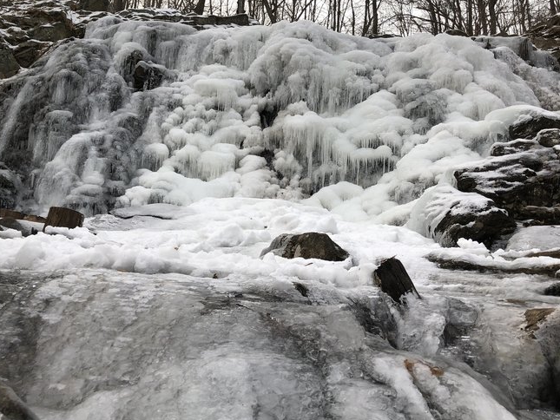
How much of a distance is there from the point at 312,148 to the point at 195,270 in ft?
18.2

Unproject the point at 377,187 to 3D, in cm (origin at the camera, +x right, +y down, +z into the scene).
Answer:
(154, -35, 728)

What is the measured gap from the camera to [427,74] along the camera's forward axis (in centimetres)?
924

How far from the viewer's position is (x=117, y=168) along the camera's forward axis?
772cm

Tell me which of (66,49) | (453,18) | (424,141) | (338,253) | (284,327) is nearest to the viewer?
(284,327)

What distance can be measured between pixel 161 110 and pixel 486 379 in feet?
26.6

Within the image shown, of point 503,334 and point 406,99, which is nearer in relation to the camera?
point 503,334

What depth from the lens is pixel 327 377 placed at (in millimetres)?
1860

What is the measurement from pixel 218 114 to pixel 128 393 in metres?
7.66

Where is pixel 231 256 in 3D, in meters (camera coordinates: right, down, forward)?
(-0.35, 0.33, 3.31)

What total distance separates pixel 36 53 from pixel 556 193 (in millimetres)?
11138

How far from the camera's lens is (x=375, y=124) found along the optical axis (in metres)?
8.19

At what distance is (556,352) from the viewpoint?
223cm

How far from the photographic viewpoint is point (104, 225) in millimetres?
5934

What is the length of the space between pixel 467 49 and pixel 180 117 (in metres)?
6.06

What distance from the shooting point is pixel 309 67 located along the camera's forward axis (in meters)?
9.12

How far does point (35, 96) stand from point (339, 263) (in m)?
8.02

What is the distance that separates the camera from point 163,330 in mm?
2088

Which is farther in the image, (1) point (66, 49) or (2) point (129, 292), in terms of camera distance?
(1) point (66, 49)

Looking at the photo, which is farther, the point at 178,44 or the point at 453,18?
the point at 453,18

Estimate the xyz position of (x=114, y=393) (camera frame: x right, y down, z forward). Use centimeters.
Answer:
(-62, 69, 175)

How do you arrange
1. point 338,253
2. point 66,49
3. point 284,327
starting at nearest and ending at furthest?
point 284,327
point 338,253
point 66,49

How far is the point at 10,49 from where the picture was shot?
10733 millimetres
